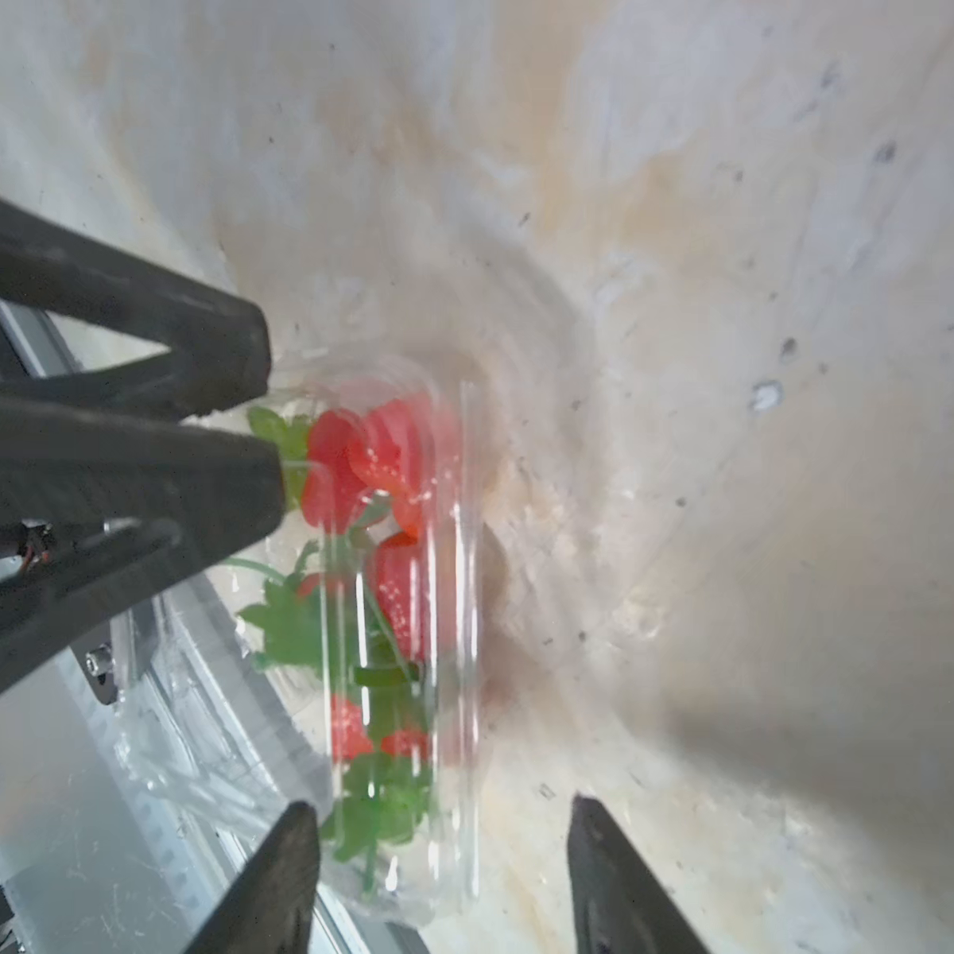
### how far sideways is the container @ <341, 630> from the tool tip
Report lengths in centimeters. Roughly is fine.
2 cm to the left

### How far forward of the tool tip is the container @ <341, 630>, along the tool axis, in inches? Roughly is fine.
approximately 1 in

